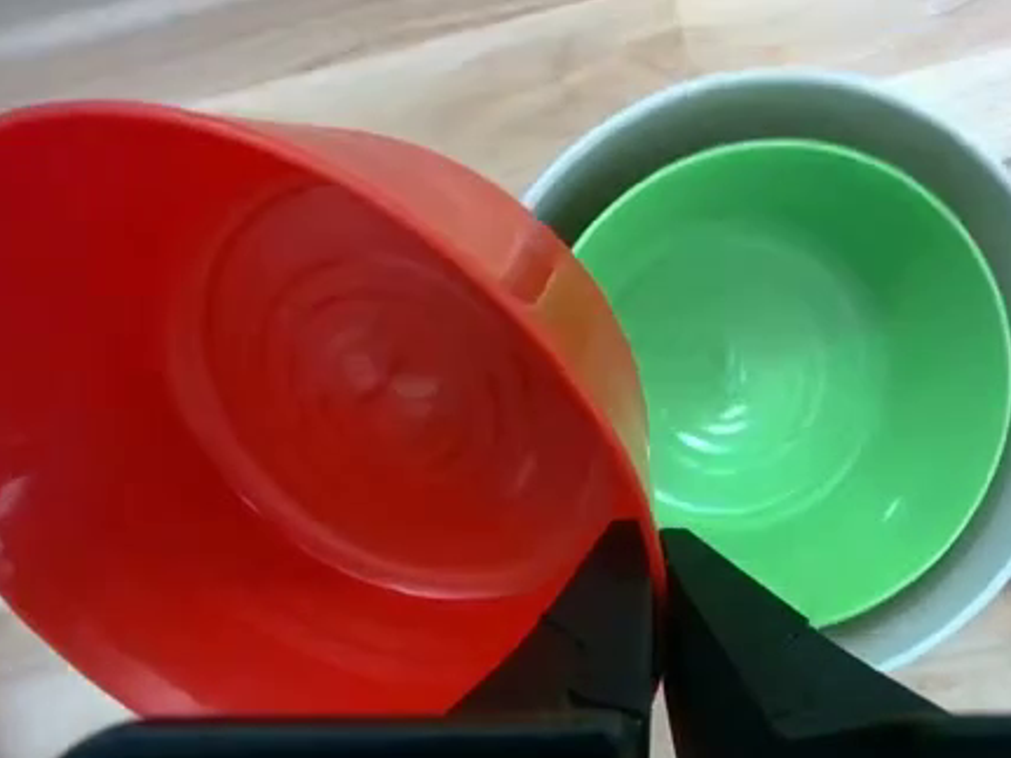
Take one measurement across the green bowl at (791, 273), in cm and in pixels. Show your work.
Real size ≈ 12.1 cm
Opposite edges: (747, 145), (888, 597)
Size in the image = √((888 - 747)² + (597 - 145)²) = 473 px
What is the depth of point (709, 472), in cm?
23.9
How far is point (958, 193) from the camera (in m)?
0.184
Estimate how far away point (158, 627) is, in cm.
13.0
